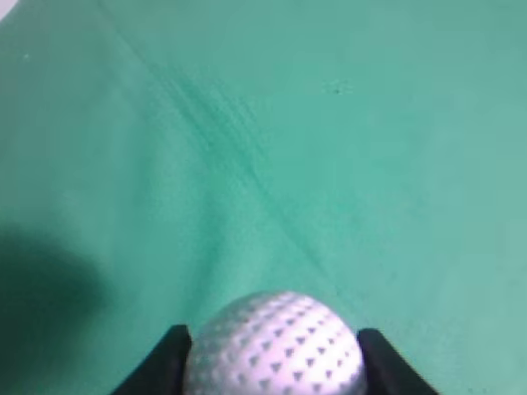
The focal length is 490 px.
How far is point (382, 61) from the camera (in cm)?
27.1
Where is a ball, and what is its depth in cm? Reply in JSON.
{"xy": [276, 376], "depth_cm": 9.4}
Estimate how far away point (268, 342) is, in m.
0.098
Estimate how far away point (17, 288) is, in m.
0.243
